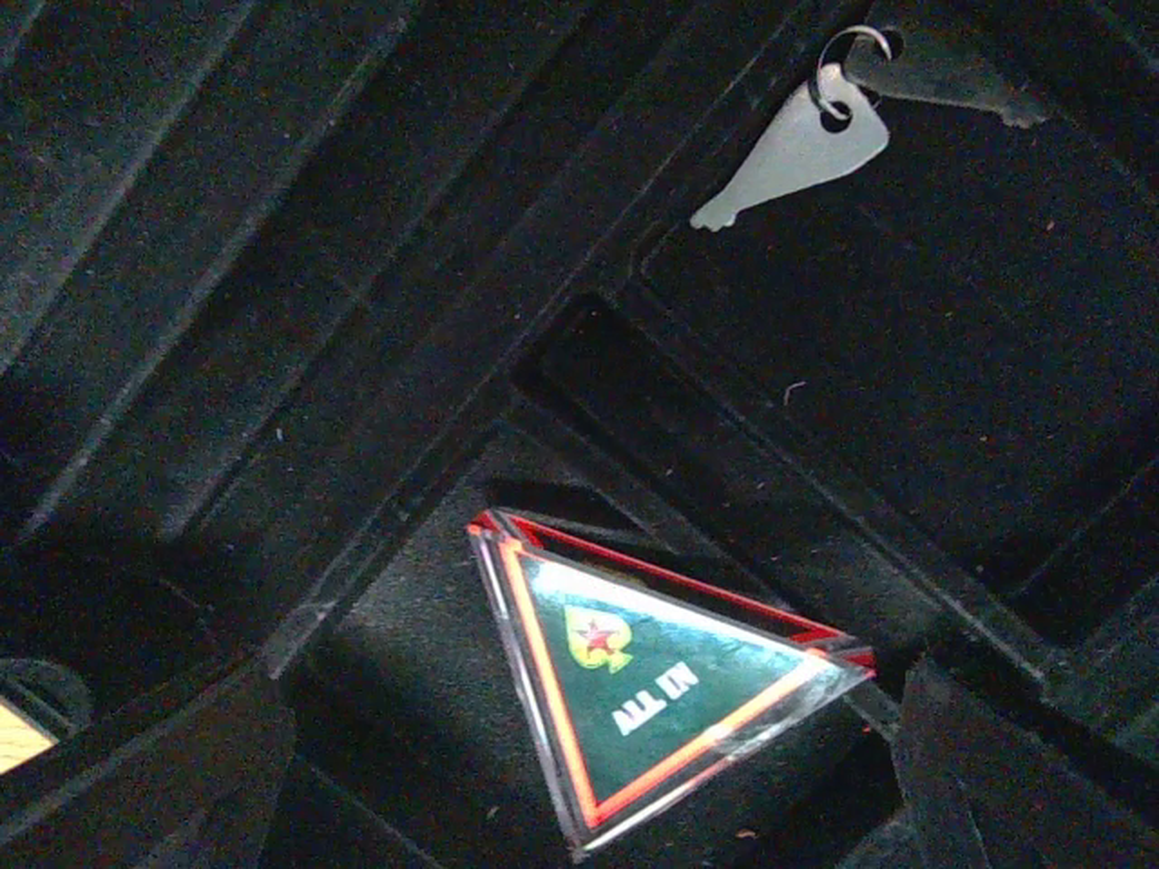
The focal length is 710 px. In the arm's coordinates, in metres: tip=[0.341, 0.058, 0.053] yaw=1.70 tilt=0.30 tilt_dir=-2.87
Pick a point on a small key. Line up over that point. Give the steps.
Small key: at (797, 154)
Spot straight below the gripper: (596, 605)
Error right in the image ≈ 0.033 m
Error up in the image ≈ 0.077 m
Image right, in the arm's axes = (cos(yaw), sin(yaw)) = (cos(1.70), sin(1.70)) = (-0.129, 0.992)
Image up, in the arm's axes = (-sin(yaw), cos(yaw)) = (-0.992, -0.129)
Move = error right × image right + error up × image up = 0.033 × (-0.129, 0.992) + 0.077 × (-0.992, -0.129) = (-0.081, 0.023) m
New position = tip + move = (0.341, 0.058) + (-0.081, 0.023) = (0.260, 0.081) m
Length of the move = √((-0.081)² + 0.023²) = 0.084 m
Already lined up (within 0.02 m)? 0.084 ≥ 0.02, so no
